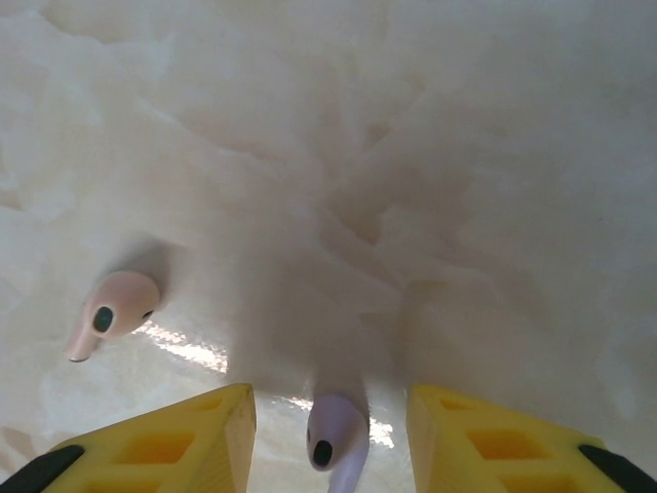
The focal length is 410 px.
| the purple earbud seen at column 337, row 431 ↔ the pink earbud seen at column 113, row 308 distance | 5.4 centimeters |
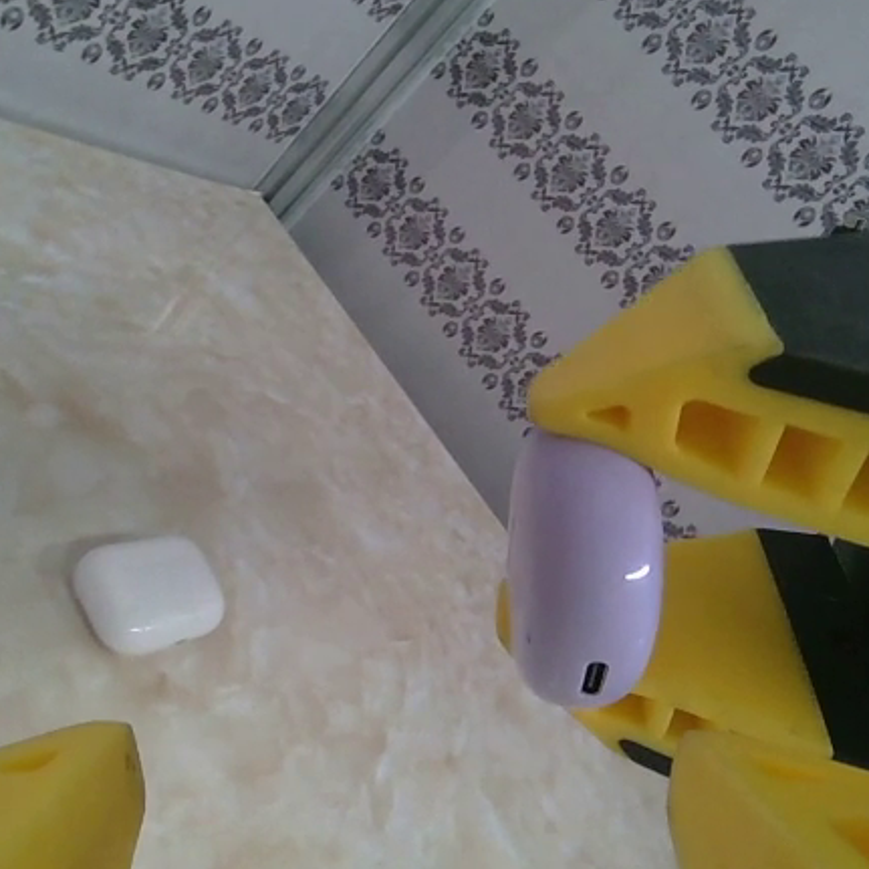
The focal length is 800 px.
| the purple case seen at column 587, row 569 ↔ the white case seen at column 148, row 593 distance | 22.2 centimeters |
